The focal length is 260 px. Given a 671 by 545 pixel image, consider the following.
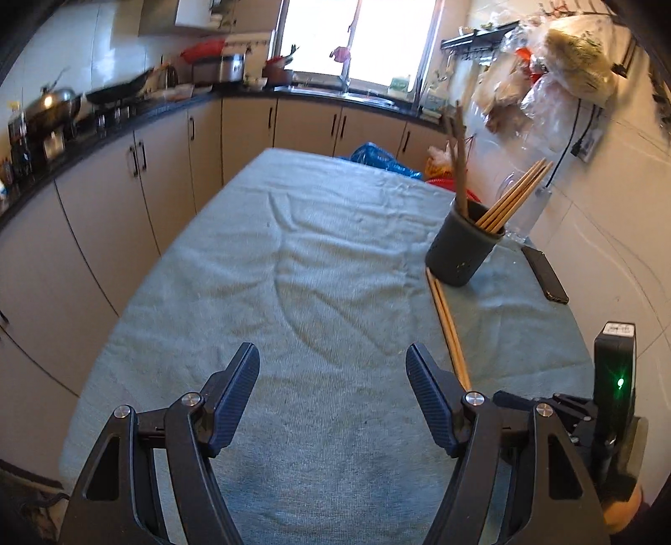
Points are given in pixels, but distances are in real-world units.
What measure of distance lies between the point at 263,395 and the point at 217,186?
1.69 m

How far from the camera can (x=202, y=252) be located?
285mm

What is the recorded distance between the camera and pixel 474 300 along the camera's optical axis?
322 millimetres

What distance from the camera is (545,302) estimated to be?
14.13 inches

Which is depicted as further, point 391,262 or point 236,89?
point 236,89

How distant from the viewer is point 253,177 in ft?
1.45

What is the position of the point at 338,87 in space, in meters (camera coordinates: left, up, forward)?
(-0.036, 1.371, 1.475)

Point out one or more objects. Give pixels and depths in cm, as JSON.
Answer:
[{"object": "blue-green cloth", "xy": [293, 272], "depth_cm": 29.3}, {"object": "holder", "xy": [461, 251], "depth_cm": 29.4}, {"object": "chopsticks", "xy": [446, 322], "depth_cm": 27.8}]

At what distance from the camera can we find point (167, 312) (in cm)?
21.9

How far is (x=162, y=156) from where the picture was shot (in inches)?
33.75

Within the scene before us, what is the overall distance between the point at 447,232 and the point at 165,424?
1.086 feet

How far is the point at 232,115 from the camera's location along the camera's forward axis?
1.23m

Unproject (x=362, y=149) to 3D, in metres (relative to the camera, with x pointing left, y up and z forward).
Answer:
(-0.116, 0.513, 0.927)

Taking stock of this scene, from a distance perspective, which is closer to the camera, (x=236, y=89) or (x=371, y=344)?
(x=371, y=344)

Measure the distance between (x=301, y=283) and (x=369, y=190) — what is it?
28.9 cm

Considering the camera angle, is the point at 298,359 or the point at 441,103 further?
the point at 441,103

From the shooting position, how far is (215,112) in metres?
1.15

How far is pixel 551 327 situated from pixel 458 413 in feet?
1.35
